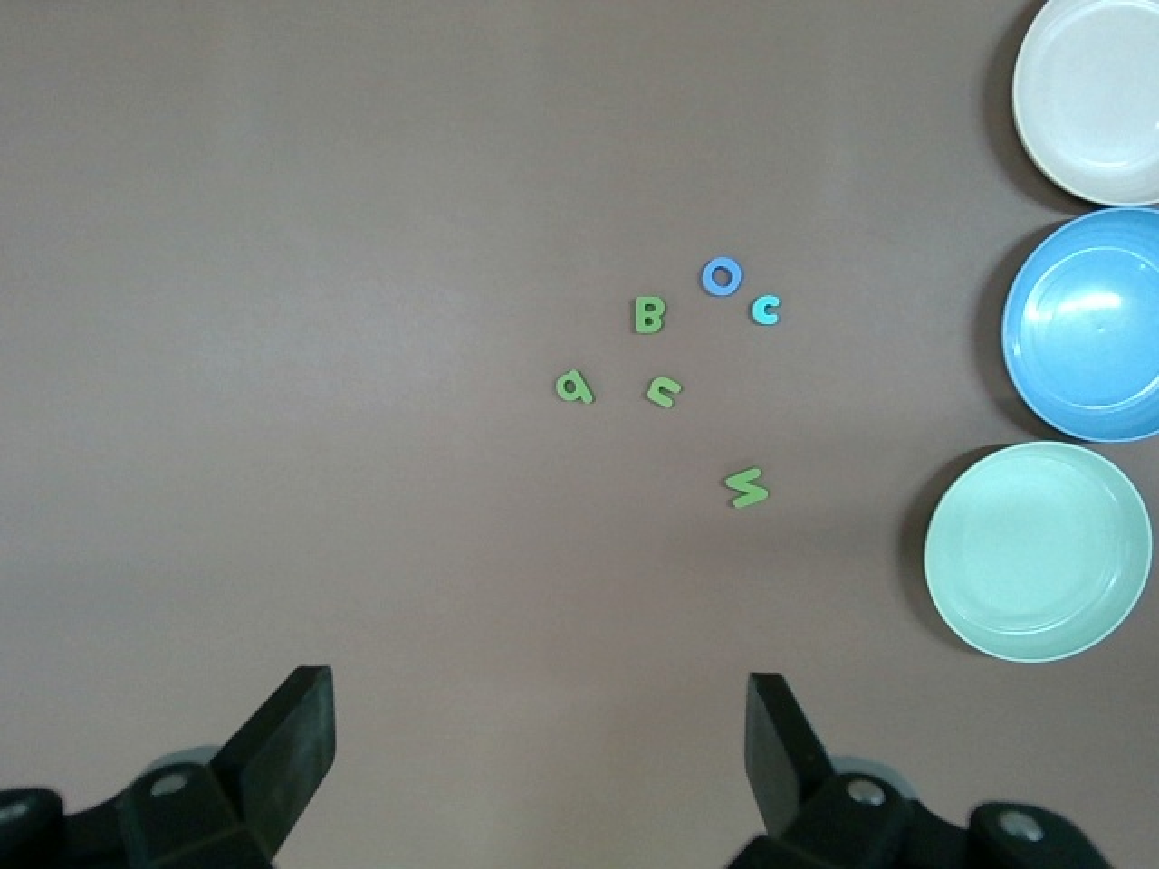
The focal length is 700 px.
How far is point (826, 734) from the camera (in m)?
0.653
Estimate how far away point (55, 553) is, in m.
0.647
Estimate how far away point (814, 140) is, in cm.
60.3
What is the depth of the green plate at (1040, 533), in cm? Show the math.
Real size ≈ 19.8 cm
Edge pixels: (1038, 442), (1038, 661)
Apparent size = 661 − 442 = 219 px
Depth = focal length × real size / apparent size = 700 × 19.8 / 219 = 63.3 cm
